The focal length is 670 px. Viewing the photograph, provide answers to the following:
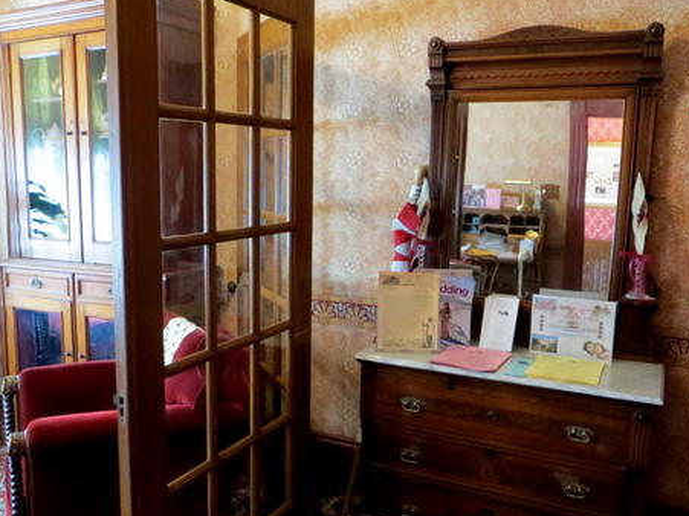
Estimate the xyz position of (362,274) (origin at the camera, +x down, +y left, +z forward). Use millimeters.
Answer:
(68, -75, 2841)

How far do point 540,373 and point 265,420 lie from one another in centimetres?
88

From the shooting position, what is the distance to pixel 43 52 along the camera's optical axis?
3239 millimetres

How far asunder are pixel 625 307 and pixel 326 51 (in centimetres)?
152

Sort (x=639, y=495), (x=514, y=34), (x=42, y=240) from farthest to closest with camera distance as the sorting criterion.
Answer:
(x=42, y=240) → (x=514, y=34) → (x=639, y=495)

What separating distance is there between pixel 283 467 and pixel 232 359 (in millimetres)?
525

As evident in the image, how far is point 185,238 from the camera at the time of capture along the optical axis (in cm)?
169

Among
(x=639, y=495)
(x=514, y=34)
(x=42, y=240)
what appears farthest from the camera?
(x=42, y=240)

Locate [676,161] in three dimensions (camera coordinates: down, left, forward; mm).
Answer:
(-322, -1104, 2322)

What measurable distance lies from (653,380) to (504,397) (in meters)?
0.45

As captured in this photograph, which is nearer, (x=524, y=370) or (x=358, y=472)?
(x=524, y=370)

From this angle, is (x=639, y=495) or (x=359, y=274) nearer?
(x=639, y=495)

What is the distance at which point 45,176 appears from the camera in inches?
131

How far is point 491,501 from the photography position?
222 cm

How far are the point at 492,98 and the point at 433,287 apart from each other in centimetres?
72

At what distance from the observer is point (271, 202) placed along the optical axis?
2073 mm

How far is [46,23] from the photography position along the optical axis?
316 centimetres

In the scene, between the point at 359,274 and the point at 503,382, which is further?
the point at 359,274

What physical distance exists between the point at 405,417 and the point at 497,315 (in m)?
0.50

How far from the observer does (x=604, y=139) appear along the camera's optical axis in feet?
7.71

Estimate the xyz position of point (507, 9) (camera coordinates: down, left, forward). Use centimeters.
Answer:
(-89, -59, 249)

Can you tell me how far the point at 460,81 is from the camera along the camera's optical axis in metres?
2.51

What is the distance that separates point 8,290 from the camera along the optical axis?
3.41 metres
